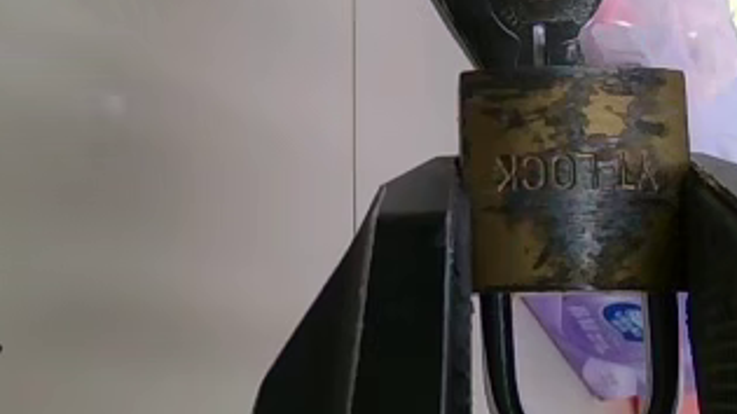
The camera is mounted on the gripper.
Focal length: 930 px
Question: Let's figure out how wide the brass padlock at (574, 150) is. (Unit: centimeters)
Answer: ~2.3 centimeters

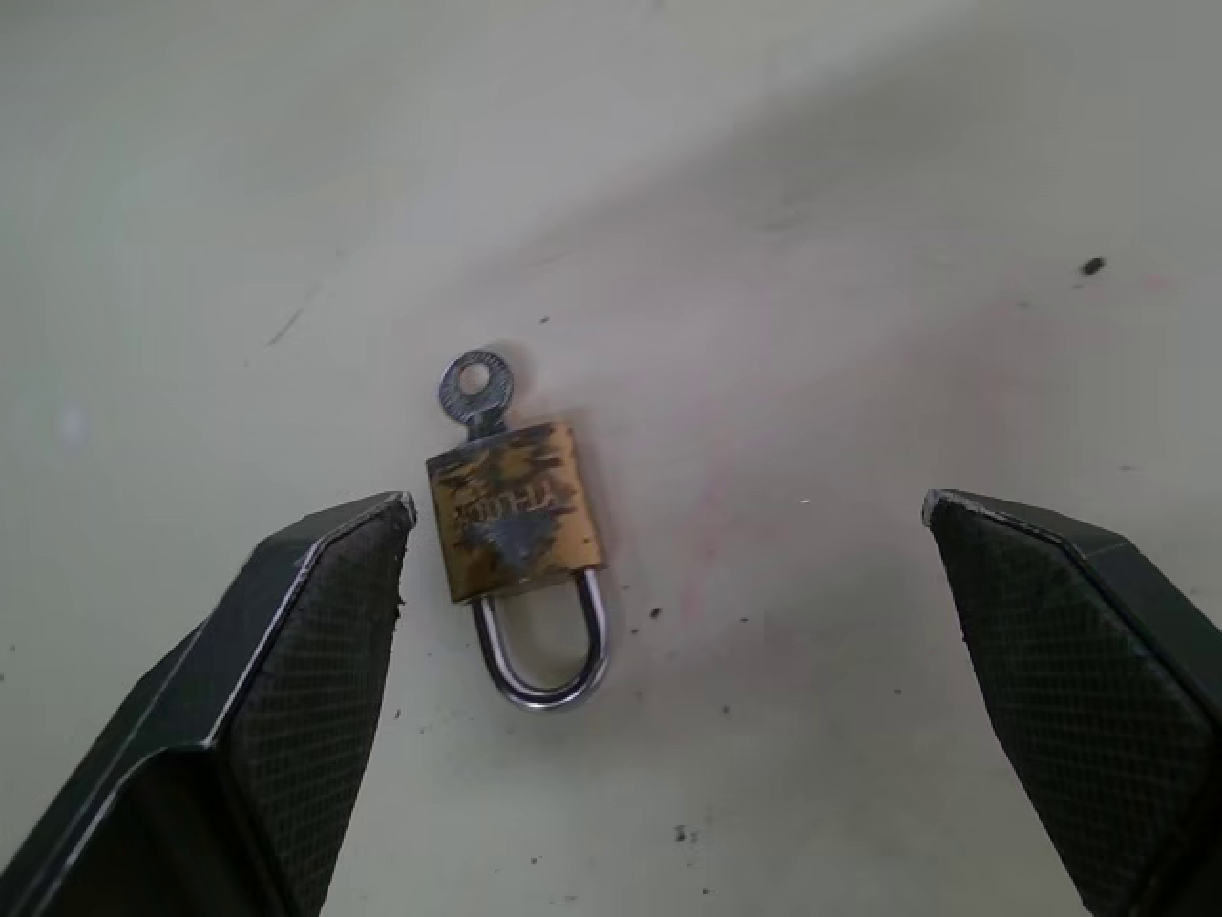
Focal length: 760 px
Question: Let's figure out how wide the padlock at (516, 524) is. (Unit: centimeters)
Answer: ~2.3 centimeters

